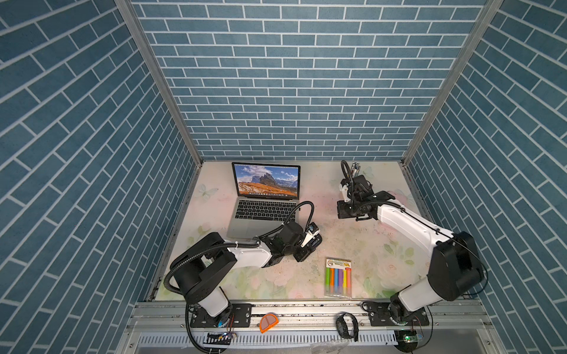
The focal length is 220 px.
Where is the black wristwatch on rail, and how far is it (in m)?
(342, 327), 0.693 m
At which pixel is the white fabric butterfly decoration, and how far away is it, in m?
(201, 187), 1.115 m
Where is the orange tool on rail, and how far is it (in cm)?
(268, 321), 71.3 cm
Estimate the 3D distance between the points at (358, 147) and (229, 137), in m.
0.700
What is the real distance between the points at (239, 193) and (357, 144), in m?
0.675
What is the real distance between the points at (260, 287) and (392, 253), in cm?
55.2
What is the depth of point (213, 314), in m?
0.612
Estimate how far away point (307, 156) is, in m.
1.262
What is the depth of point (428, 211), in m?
1.088
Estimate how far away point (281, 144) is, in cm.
118.4
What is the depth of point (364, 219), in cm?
69.8
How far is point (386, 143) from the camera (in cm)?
118.3
